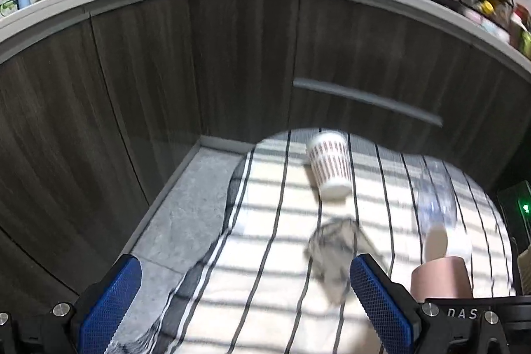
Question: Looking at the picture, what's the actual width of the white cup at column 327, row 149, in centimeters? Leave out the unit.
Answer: 6.2

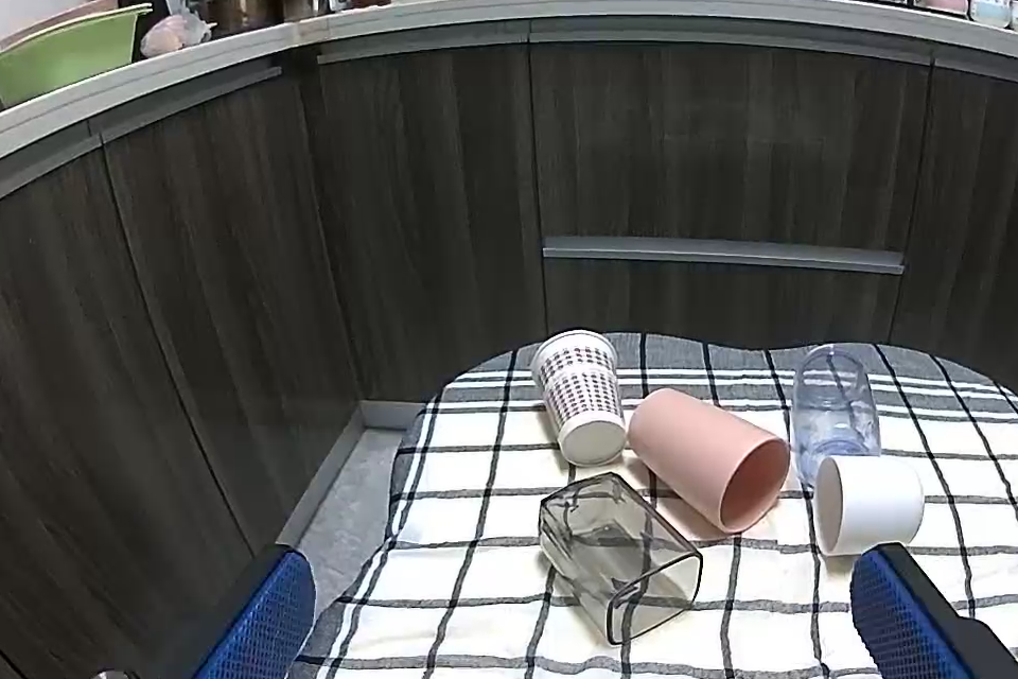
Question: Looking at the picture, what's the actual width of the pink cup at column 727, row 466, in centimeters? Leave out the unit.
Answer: 6.8

